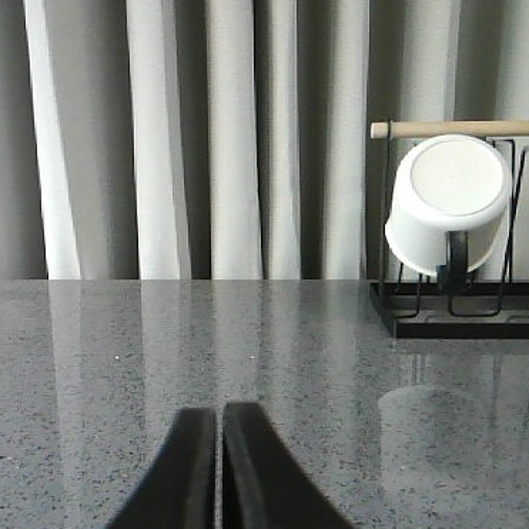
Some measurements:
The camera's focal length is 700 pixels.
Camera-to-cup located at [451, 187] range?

0.546 m

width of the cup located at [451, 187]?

0.084 m

